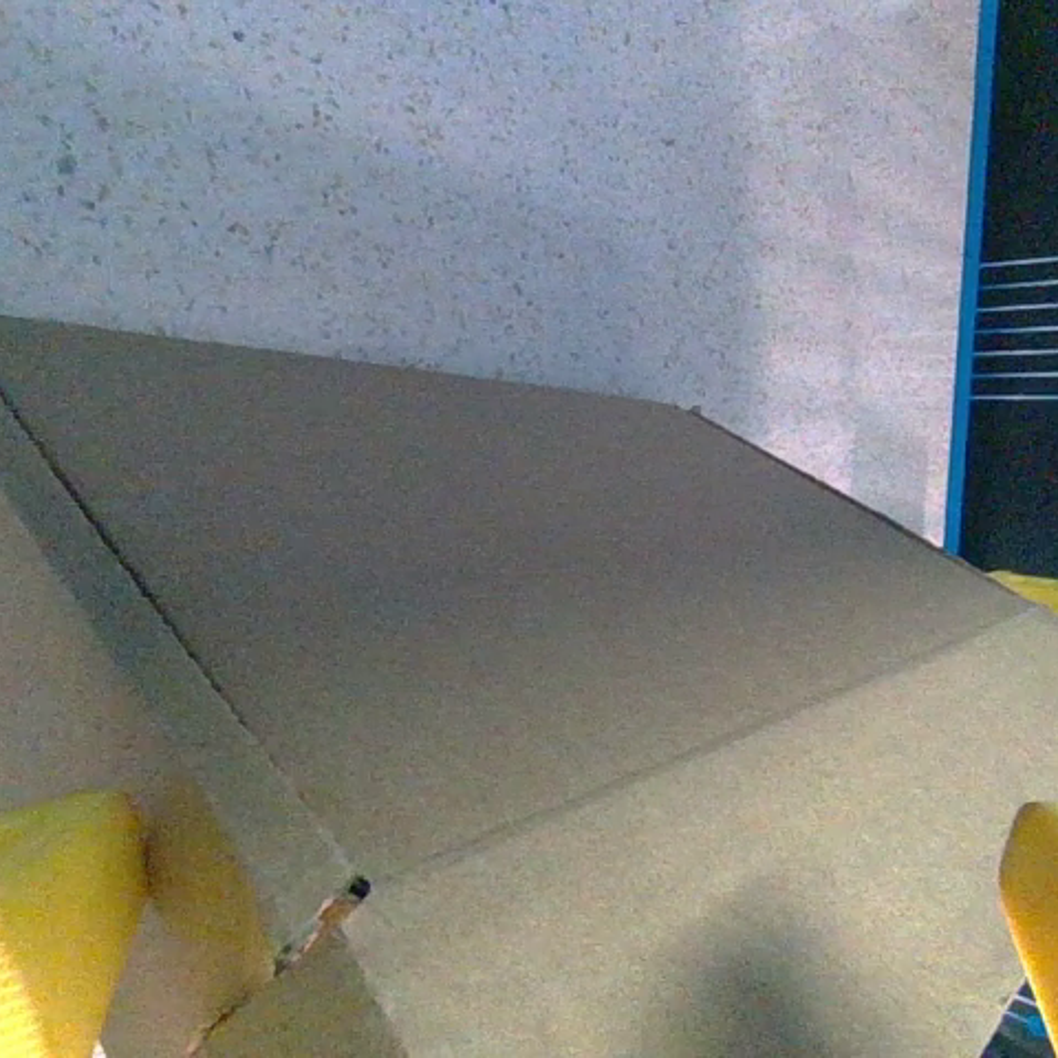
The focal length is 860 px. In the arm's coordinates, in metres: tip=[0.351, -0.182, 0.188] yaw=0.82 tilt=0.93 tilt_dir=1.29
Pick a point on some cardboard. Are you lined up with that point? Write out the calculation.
Cardboard: at (671, 743)
Going straight down, the gripper lands at: (514, 820)
Gap right in the picture ≈ 0.037 m
Gap up in the picture ≈ -0.001 m
Picture right, in the arm's axes = (cos(yaw), sin(yaw)) = (cos(0.82), sin(0.82)) = (0.682, 0.731)
Picture up, in the arm's axes = (-sin(yaw), cos(yaw)) = (-0.731, 0.682)
Move = gap right × picture right + gap up × picture up = 0.037 × (0.682, 0.731) + (-0.001) × (-0.731, 0.682) = (0.026, 0.026) m
Goal = tip + move = (0.351, -0.182) + (0.026, 0.026) = (0.377, -0.156) m
Distance to move = √(0.026² + 0.026²) = 0.037 m
Lined up (within 0.02 m)? 0.037 ≥ 0.02, so no
